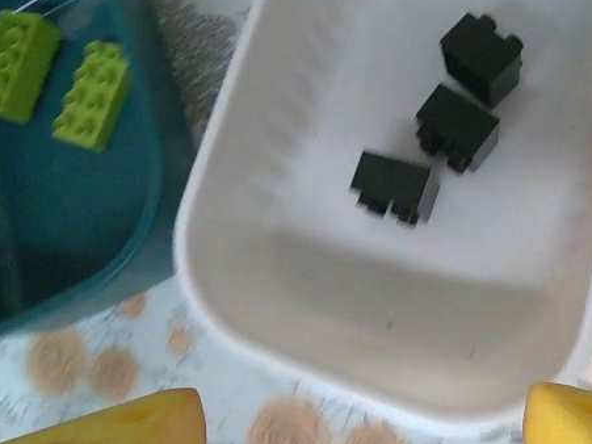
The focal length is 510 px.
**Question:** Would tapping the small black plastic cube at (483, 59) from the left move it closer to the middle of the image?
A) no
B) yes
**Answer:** A)

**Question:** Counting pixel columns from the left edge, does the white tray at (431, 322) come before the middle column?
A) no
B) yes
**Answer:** A)

